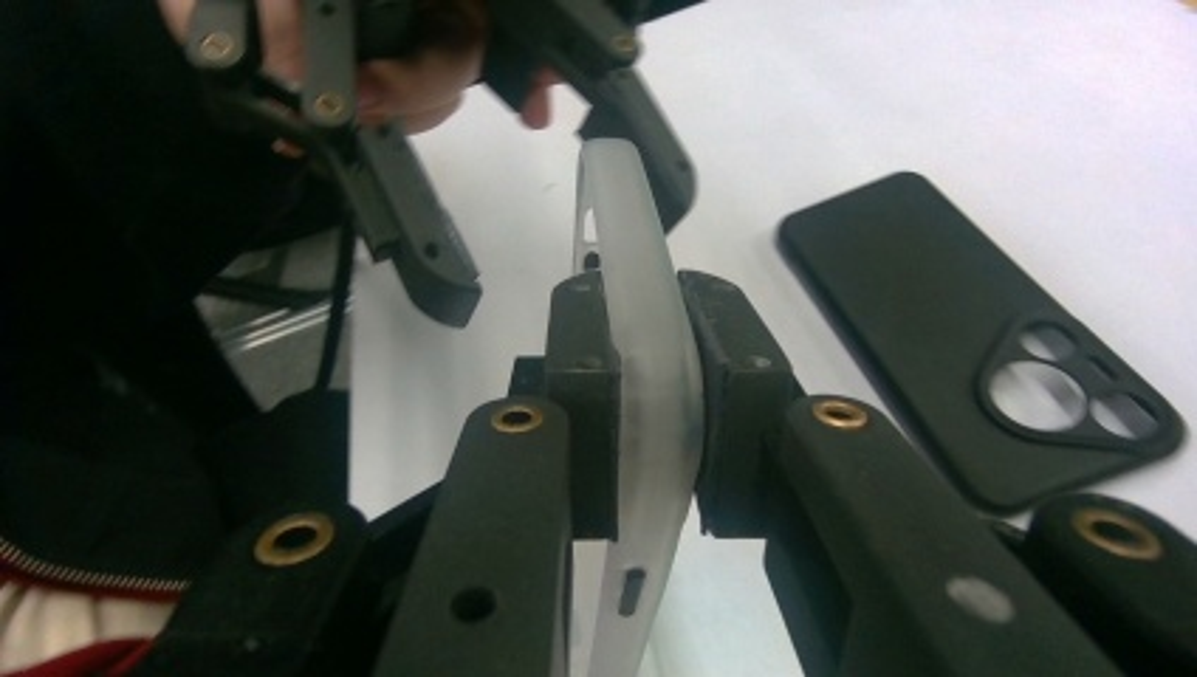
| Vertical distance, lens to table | 23 centimetres |
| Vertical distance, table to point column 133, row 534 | 2 centimetres |
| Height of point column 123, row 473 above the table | 2 centimetres |
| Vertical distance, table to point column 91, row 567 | 3 centimetres |
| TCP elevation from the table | 14 centimetres |
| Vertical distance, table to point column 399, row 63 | 16 centimetres |
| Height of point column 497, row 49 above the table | 15 centimetres |
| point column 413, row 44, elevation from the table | 16 centimetres |
